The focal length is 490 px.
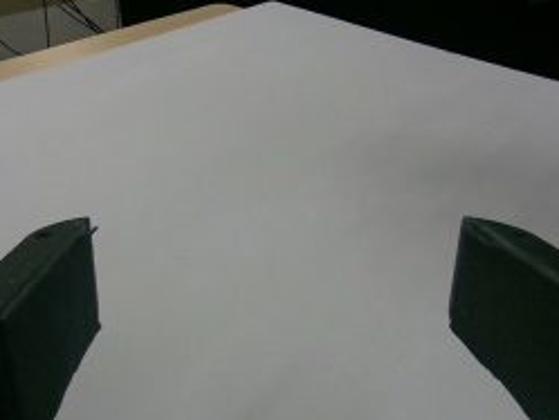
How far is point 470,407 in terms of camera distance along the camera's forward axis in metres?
0.213

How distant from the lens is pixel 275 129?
1.264 feet

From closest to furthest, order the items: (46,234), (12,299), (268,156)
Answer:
(12,299) < (46,234) < (268,156)

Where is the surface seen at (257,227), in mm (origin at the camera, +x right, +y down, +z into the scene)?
(-14, 11, 290)

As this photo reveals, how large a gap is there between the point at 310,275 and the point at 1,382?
20.9cm

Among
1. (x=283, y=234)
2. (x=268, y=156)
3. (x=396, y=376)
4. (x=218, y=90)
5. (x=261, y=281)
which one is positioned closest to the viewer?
(x=396, y=376)

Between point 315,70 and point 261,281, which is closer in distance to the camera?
point 261,281

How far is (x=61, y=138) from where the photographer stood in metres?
0.347

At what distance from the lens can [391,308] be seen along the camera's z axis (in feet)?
0.827

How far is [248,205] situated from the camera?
30.6 cm

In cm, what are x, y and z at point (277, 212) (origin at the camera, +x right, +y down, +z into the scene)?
(-0.2, 0.1, 30.4)

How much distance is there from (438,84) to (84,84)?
0.328 meters

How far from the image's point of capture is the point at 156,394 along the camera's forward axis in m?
0.200

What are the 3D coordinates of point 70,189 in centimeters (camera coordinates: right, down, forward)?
(-13.3, -1.3, 30.0)

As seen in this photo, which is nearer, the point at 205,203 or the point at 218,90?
the point at 205,203

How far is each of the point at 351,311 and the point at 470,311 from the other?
153 mm

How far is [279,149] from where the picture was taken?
1.187ft

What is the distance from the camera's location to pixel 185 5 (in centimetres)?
138.0

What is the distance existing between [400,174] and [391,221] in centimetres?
5.6

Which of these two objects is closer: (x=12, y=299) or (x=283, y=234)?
(x=12, y=299)

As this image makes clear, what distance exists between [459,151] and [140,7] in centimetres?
136.3

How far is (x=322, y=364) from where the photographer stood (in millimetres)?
221

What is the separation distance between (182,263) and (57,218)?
0.275 feet
